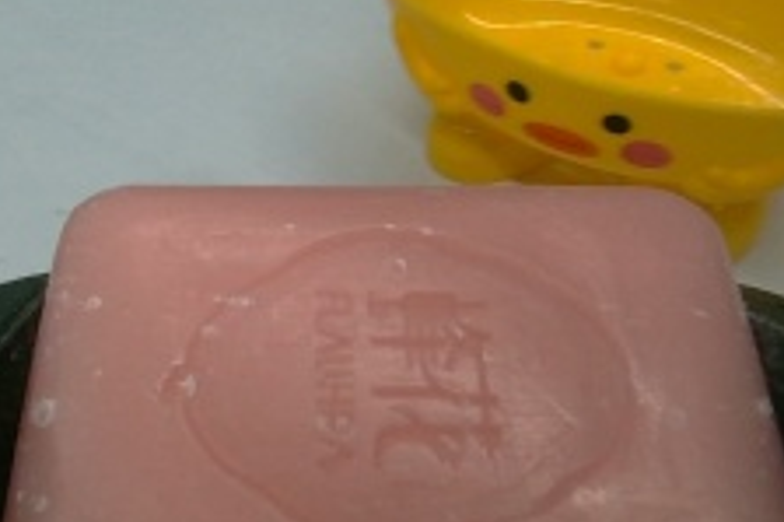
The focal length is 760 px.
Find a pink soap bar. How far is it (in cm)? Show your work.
Position in the image: (400, 460)
Edge pixels: (23, 430), (776, 436)
Apparent size = sqrt((776 - 23)**2 + (436 - 430)**2) = 753 px
Real size ~ 7.3 cm
Distance from the camera = focal length * real size / apparent size = 760 * 7.3 / 753 = 7.4 cm
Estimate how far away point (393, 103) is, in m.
0.231
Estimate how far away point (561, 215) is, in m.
0.084
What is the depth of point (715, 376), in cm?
7.5
